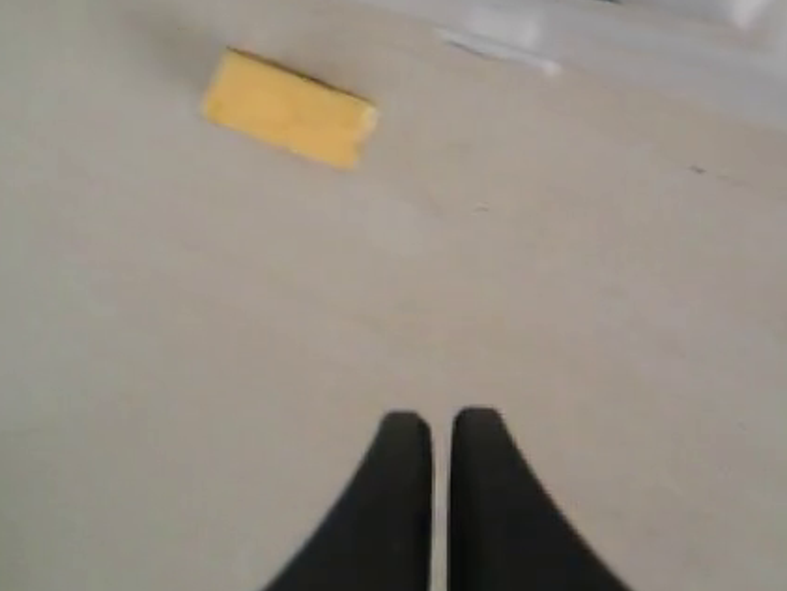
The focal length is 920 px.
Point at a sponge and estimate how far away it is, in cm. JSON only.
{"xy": [283, 109], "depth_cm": 40.9}
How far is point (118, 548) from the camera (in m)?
0.464
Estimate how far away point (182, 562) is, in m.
0.445
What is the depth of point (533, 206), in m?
0.381
